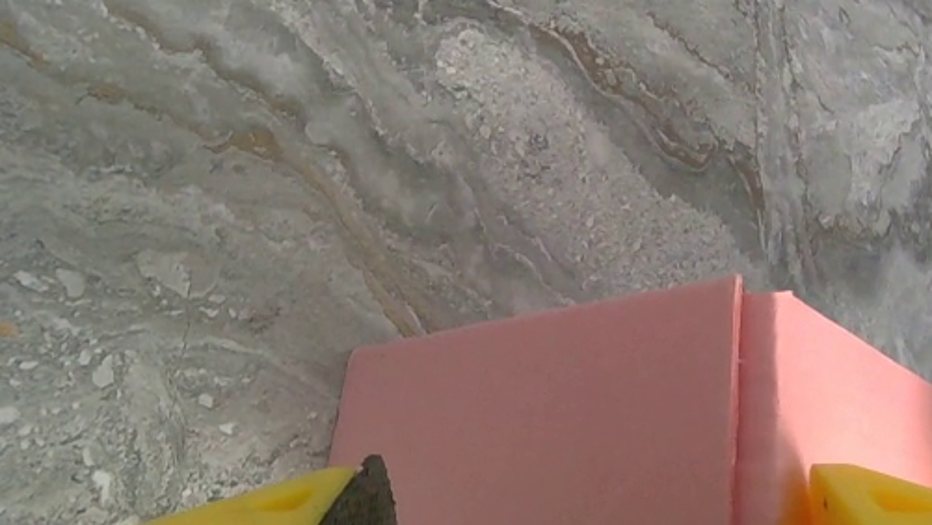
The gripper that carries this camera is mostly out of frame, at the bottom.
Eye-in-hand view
Operator: How far are the gripper fingertips from the paper box at (566, 436)? Use centimeters.
Robot: Roughly 1.6 centimeters.
